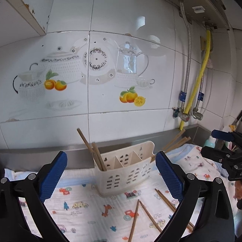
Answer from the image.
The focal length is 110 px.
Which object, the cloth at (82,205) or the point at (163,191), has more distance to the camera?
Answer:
The point at (163,191)
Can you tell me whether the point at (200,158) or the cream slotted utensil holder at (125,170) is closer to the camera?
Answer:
The cream slotted utensil holder at (125,170)
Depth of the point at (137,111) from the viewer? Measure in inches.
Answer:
16.1 in
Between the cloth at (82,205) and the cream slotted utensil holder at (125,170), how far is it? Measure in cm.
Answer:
17.9 cm
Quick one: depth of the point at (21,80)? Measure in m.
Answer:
0.213 m
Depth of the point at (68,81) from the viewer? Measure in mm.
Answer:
278 mm
